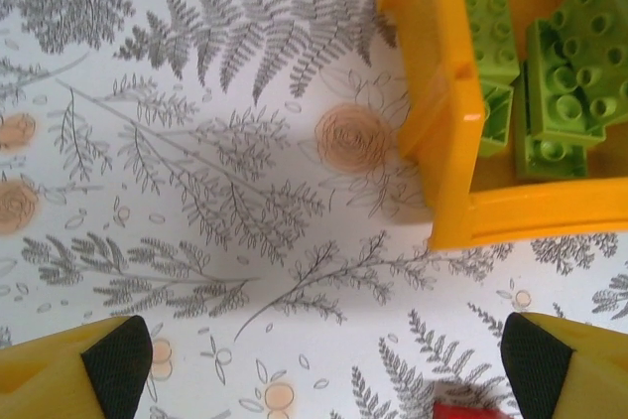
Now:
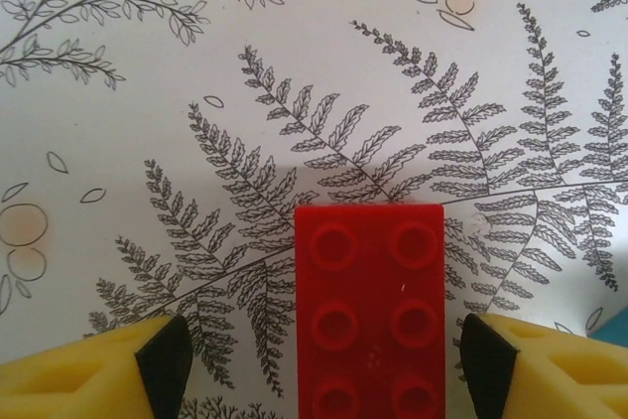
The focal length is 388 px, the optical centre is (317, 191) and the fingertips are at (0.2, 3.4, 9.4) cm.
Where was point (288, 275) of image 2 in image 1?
out of view
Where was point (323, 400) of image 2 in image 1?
out of view
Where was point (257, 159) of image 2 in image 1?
[413, 374]
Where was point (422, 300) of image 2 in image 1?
out of view
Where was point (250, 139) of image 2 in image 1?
[410, 361]
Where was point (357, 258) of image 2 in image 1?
out of view
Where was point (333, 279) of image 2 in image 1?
out of view
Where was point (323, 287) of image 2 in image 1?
out of view
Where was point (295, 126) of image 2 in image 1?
[434, 357]
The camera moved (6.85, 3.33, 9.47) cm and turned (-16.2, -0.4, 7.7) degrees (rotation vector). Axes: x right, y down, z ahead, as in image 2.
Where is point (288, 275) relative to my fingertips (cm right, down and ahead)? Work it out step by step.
Same point in image 1: out of view, so can't triangulate
Depth by eye: about 9.9 cm
Right of the camera = (x - centre x) * depth / focal length = (288 - 317) * 9.9 / 388 = -0.7 cm
Down from the camera = (y - centre y) * depth / focal length = (275 - 191) * 9.9 / 388 = 2.1 cm
From the fingertips = (right, down, depth) - fingertips = (-0.7, 2.1, 9.9) - (0.2, 3.4, 9.4) = (-0.9, -1.3, 0.5) cm
Between the fingers? maybe
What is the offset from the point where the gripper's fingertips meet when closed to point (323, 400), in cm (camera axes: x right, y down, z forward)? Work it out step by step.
Same point in image 1: out of view, so can't triangulate
Depth by eye: about 8.1 cm
Right of the camera = (x - centre x) * depth / focal length = (323 - 317) * 8.1 / 388 = 0.1 cm
Down from the camera = (y - centre y) * depth / focal length = (400 - 191) * 8.1 / 388 = 4.4 cm
From the fingertips = (right, down, depth) - fingertips = (0.1, 4.4, 8.1) - (0.2, 3.4, 9.4) = (-0.1, 1.0, -1.3) cm
Between the fingers? yes
